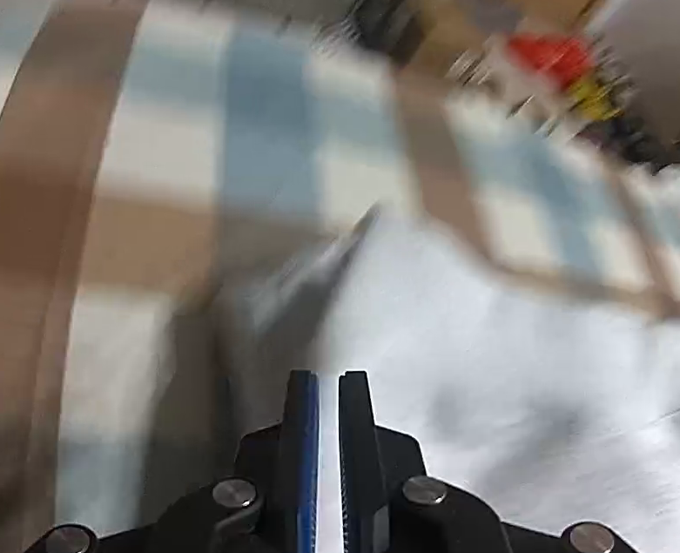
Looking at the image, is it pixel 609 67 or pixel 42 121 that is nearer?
pixel 42 121

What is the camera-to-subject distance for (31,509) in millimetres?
152

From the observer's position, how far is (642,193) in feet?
1.60

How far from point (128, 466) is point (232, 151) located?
0.17 metres

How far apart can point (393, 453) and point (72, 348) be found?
144mm

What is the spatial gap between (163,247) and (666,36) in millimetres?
2016

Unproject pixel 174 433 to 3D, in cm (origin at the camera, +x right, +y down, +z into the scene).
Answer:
(-6.2, 5.9, 19.0)

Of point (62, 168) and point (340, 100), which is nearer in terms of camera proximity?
point (62, 168)

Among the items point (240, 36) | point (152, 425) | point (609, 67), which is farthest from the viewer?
point (609, 67)

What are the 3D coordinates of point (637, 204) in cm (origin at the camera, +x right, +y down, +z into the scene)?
(29.5, -6.9, 46.9)

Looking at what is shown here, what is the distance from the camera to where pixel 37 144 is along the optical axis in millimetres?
223

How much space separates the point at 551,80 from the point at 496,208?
54.78 inches

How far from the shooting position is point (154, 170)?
0.25 m

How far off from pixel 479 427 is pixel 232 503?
15.9cm

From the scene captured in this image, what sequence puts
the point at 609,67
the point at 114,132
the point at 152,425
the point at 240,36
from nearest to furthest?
the point at 152,425
the point at 114,132
the point at 240,36
the point at 609,67

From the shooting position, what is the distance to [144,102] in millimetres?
265

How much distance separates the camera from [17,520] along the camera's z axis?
14.7cm

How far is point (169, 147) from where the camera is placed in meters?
0.26

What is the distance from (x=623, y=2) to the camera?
5.601 feet

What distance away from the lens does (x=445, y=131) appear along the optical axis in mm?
369

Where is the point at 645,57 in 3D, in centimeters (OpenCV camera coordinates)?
(114.2, -79.8, 163.7)

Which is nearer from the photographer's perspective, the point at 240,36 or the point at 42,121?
the point at 42,121

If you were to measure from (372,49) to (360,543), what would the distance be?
1.19 m
